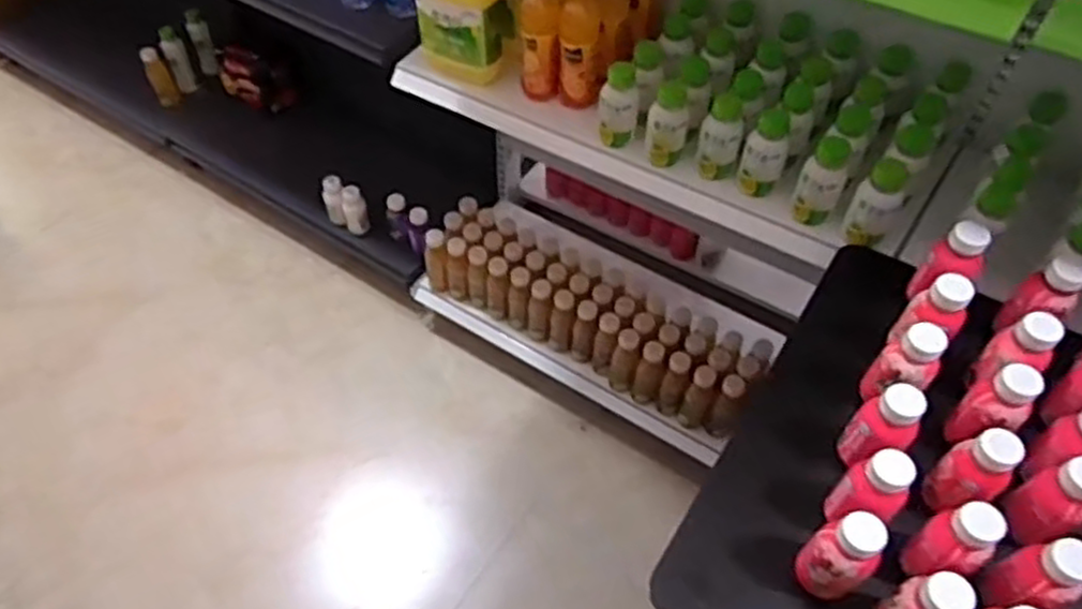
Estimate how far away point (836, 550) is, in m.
0.733
